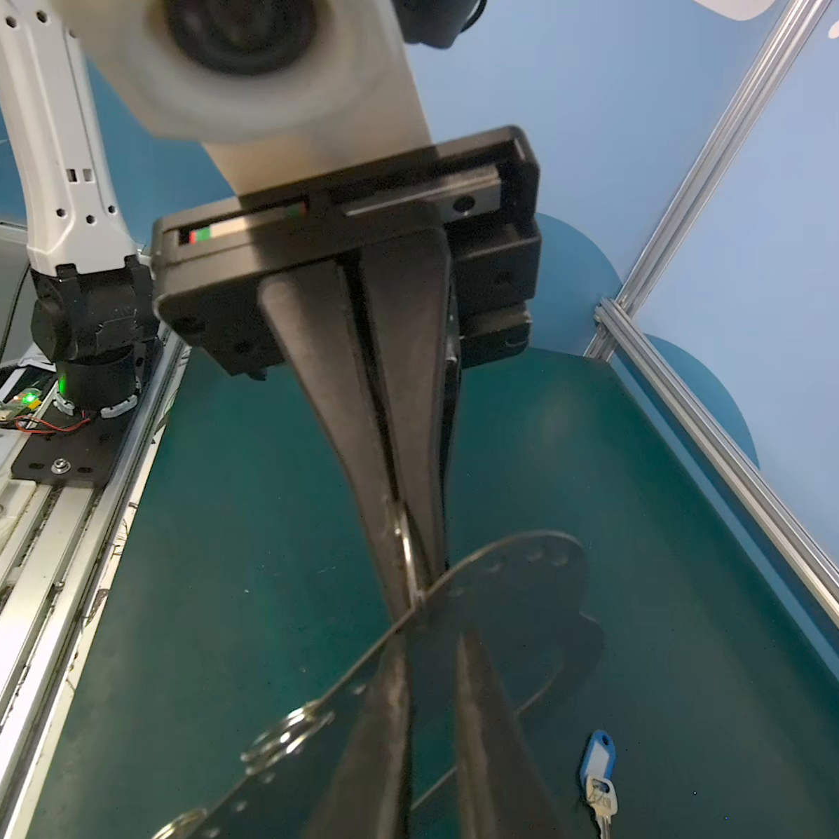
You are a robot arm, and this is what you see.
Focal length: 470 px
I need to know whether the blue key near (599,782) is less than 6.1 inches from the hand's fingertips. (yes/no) no
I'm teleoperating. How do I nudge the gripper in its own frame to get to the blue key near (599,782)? right by 5.4 inches, down by 12.8 inches, forward by 5.2 inches
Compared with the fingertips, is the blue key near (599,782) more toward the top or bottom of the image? bottom
